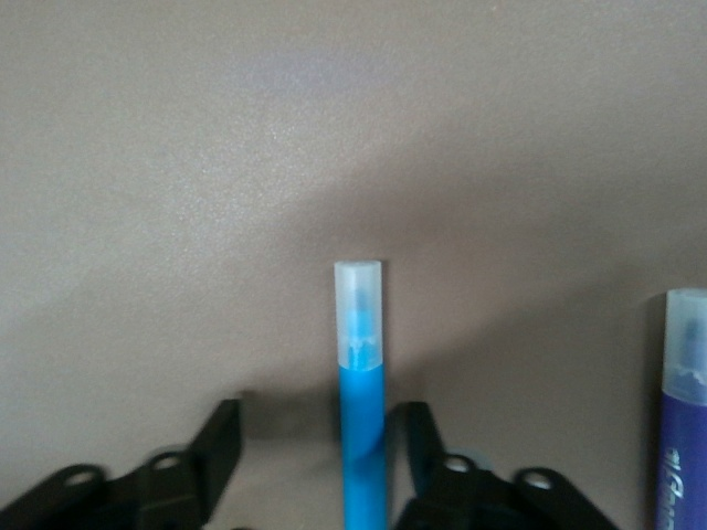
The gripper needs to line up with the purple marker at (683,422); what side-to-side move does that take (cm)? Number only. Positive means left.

-11.7

